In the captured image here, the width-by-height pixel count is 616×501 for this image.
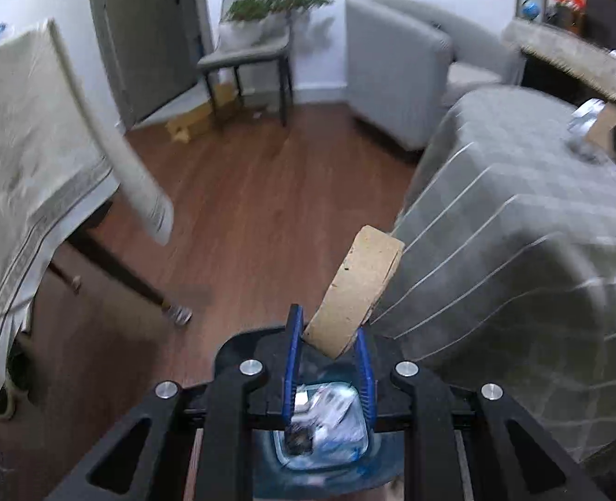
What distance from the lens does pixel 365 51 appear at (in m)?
0.870

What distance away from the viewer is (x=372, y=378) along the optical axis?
0.076m

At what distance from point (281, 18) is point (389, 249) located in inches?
58.24

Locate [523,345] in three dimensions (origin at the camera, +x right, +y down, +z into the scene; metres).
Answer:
(0.160, 0.074, 0.159)

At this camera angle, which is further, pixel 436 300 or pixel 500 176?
pixel 436 300

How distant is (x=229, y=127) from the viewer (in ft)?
4.574

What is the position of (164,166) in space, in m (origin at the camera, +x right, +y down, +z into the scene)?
(-0.707, -0.399, 1.222)

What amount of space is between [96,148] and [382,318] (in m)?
0.436

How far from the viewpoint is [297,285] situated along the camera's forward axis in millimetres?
739

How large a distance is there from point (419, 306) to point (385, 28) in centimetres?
93.4

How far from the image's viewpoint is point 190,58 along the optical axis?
1996 millimetres

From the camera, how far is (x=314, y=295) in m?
0.719

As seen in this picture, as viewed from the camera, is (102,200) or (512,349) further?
(102,200)

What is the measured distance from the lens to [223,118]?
1426mm

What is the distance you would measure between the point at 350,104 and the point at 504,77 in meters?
0.754

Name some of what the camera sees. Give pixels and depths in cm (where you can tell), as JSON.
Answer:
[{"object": "round table", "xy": [538, 213], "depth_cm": 13.0}, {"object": "brown cardboard ring", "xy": [358, 289]}, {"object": "blue bin", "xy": [320, 468], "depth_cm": 42.8}]

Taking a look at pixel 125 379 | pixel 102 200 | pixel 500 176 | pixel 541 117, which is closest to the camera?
pixel 500 176

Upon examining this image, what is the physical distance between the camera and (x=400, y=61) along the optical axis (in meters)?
0.757
